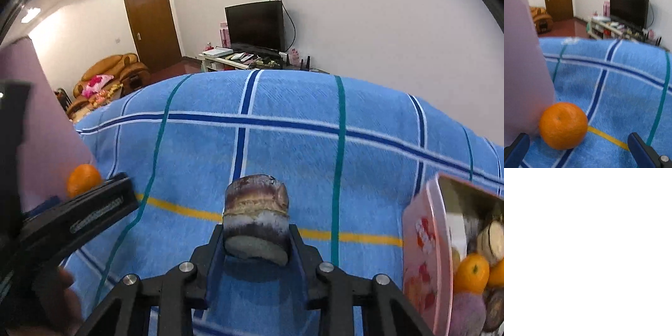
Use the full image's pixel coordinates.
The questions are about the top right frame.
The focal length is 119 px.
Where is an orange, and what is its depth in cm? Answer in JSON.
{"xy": [563, 125], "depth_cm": 9.6}
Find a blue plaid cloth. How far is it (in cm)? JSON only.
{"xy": [640, 93], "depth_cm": 11.3}
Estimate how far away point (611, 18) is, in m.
1.54
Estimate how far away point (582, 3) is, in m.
2.48
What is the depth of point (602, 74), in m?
0.13
